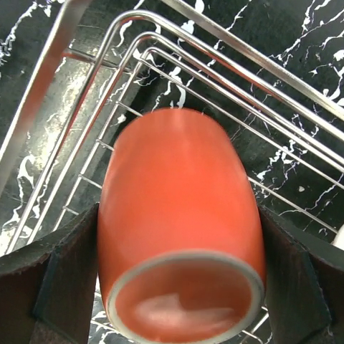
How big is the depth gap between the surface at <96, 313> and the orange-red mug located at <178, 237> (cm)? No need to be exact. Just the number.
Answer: 19
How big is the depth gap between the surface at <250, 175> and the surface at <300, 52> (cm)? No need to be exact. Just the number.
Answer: 3
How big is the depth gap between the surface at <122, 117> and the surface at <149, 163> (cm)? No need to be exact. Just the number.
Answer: 9
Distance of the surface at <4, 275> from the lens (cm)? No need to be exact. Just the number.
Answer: 6
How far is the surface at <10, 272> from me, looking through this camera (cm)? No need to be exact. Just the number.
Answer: 7
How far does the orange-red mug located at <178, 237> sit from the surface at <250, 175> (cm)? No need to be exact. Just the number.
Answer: 15
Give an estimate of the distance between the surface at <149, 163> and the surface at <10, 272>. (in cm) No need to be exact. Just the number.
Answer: 6
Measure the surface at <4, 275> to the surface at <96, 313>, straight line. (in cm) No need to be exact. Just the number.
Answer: 24
